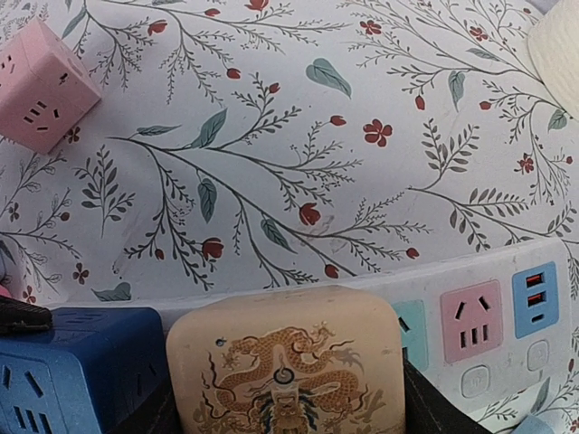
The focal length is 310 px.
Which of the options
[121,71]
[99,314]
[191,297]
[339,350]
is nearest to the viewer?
[339,350]

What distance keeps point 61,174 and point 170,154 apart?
0.274 ft

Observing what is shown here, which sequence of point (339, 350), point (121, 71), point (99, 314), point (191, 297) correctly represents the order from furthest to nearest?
point (121, 71)
point (191, 297)
point (99, 314)
point (339, 350)

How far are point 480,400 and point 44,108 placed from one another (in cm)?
28.6

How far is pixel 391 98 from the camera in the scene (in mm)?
168

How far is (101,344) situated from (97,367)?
1.0 cm

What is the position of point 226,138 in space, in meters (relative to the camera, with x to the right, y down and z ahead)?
(-0.036, -0.042, 0.165)

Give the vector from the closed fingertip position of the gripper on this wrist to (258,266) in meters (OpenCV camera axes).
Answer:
(-0.018, -0.026, 0.061)

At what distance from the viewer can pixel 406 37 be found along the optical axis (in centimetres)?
17.5

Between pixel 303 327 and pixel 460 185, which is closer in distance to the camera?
pixel 303 327

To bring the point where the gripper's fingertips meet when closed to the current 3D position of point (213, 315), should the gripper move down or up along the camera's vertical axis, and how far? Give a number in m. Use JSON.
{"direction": "up", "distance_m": 0.030}

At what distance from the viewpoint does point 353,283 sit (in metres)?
0.150

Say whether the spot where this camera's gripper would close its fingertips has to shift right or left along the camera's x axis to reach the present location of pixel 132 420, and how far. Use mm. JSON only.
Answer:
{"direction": "left", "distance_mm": 39}

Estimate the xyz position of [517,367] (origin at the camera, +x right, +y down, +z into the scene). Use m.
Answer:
(0.114, 0.077, 0.114)

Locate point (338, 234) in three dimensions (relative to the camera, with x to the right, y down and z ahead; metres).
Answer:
(0.024, 0.010, 0.156)

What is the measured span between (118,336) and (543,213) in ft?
0.778

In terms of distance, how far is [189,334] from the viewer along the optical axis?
6.3 cm

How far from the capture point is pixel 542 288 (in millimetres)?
119

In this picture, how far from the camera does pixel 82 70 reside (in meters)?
0.157

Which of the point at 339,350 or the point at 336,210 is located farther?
the point at 336,210

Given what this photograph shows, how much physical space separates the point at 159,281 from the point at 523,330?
0.192 m

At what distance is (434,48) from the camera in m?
0.174

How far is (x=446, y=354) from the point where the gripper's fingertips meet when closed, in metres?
0.072

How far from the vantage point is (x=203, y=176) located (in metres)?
0.162

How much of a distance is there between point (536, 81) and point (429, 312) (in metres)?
0.202

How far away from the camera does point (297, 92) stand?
169 millimetres

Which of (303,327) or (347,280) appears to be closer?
(303,327)
